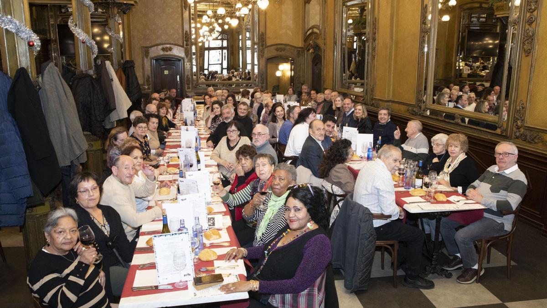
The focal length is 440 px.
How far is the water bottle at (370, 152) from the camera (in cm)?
657.8
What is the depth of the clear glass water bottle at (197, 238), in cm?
318.8
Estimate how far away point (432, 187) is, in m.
4.68
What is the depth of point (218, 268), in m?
2.95
